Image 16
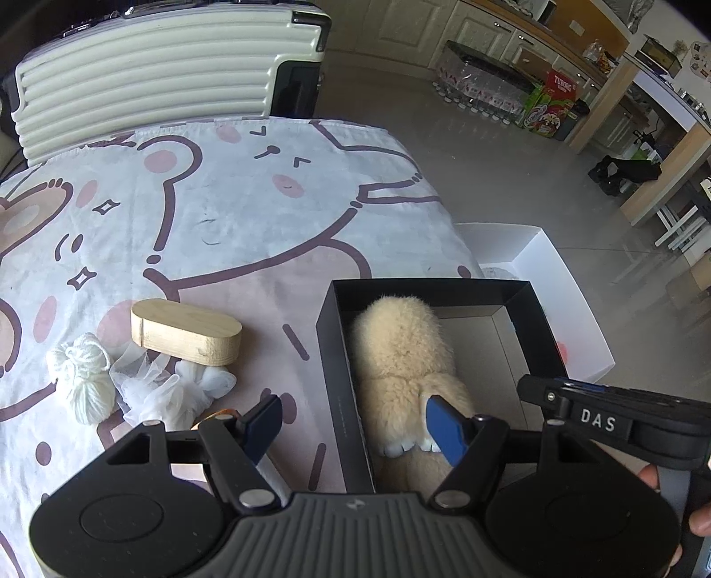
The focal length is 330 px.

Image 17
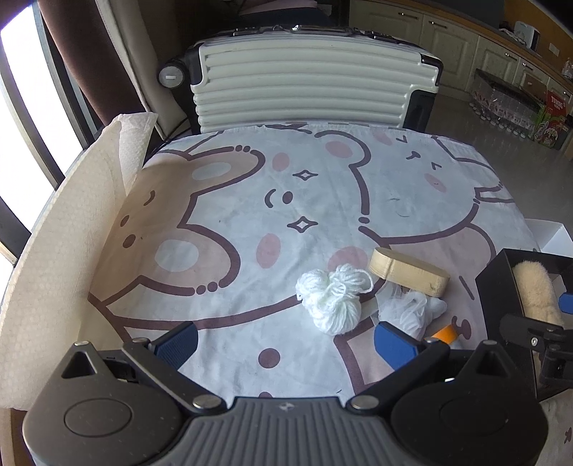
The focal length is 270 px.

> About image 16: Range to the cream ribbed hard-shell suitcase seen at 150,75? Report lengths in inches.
~11.0 inches
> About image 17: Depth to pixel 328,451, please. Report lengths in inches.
~1.8 inches
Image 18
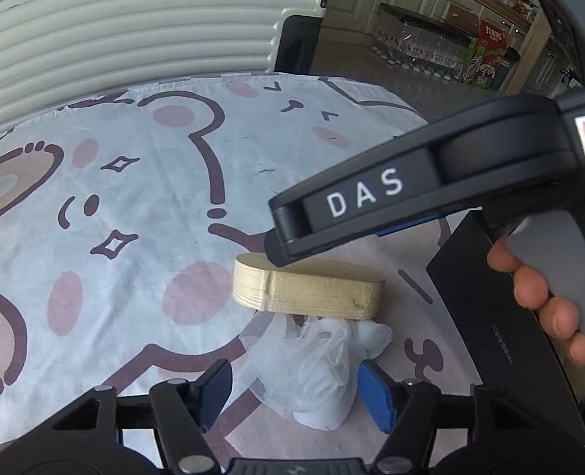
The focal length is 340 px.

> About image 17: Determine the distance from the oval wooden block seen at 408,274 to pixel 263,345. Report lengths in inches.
~6.4 inches
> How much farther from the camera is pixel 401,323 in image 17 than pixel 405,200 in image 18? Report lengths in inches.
5.1 inches
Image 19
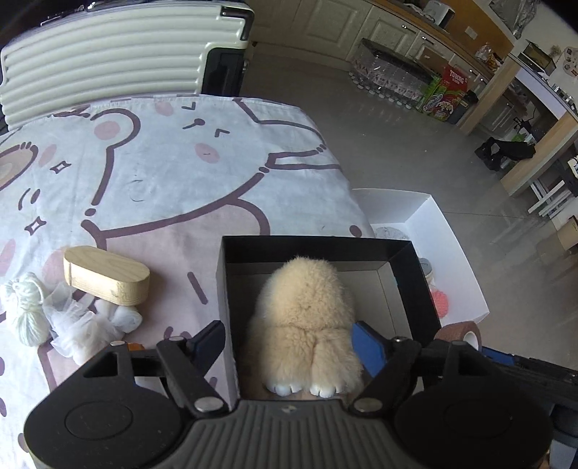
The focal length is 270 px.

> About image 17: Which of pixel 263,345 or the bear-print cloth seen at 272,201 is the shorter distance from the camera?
Pixel 263,345
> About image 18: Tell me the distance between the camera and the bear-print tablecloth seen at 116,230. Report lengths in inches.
~9.1 inches
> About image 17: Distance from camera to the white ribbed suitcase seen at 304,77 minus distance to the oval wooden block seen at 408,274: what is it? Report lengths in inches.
~5.5 inches
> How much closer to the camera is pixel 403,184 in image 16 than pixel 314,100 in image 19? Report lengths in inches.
18.0 inches
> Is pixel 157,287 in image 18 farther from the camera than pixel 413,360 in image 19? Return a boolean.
True
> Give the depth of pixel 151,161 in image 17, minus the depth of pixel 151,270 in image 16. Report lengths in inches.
7.2 inches
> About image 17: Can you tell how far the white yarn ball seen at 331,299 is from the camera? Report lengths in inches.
~9.5 inches
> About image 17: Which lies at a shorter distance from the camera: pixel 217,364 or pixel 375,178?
Pixel 217,364
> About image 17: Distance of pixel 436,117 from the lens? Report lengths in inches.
~35.5 inches
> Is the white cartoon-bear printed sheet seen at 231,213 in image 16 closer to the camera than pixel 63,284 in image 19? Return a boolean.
False
